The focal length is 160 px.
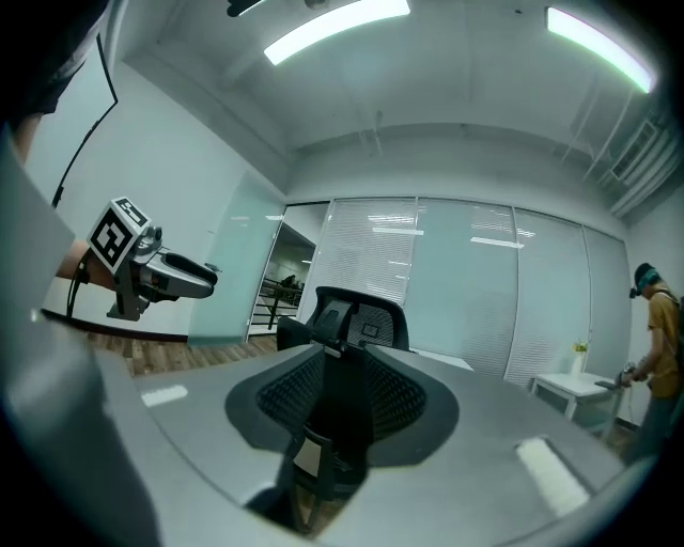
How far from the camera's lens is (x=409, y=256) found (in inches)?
61.79

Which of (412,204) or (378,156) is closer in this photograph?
(412,204)

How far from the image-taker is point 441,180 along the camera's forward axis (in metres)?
1.594

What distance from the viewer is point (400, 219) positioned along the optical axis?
170.9cm

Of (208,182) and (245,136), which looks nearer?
(208,182)

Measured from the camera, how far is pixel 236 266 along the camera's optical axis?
2013mm

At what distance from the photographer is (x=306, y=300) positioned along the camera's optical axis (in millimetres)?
1940

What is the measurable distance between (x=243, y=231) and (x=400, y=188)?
2.156 metres

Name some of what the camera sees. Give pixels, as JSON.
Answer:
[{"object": "chair", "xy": [343, 390]}]

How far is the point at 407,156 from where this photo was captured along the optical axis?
1854 millimetres

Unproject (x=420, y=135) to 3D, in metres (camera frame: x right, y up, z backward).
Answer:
(1.166, 2.011, -1.853)

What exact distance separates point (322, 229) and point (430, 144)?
1949mm

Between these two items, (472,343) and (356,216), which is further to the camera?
(356,216)

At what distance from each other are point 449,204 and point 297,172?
101.84 inches

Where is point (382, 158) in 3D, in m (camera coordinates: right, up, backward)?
(0.568, 1.592, -2.012)

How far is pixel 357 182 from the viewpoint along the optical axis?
6.818ft

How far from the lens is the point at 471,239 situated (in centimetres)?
133.8

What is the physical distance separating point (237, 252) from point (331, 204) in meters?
1.470
